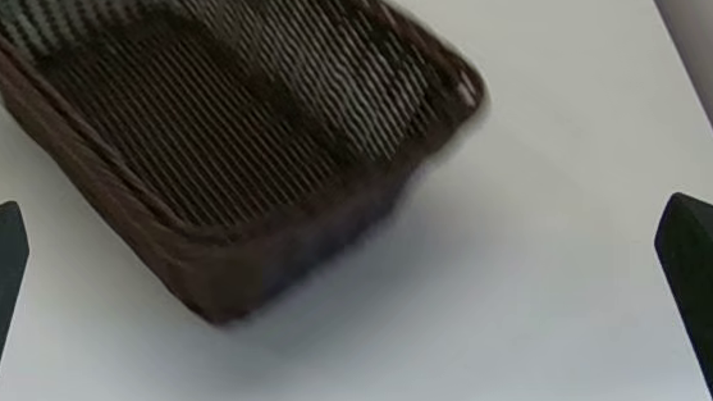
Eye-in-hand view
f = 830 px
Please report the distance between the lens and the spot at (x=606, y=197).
498 mm.
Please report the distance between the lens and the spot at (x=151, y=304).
418 mm.
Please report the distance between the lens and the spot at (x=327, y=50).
484 mm.
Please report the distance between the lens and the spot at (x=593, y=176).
509 mm.
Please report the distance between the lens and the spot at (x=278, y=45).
509 mm.
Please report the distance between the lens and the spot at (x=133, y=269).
431 mm.
